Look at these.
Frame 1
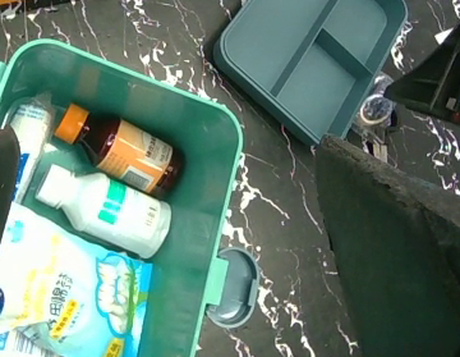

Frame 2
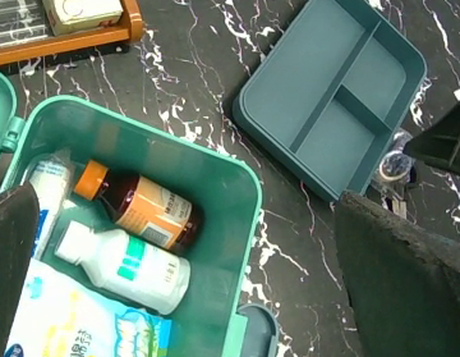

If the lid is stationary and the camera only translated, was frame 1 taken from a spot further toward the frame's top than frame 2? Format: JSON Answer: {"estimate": "no"}
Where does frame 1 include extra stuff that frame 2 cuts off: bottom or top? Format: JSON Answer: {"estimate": "bottom"}
